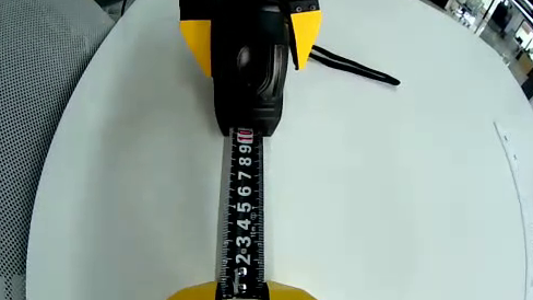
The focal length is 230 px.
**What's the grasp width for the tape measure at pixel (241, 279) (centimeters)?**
2.2 centimetres

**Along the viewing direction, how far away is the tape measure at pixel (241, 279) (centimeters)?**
11.5 centimetres

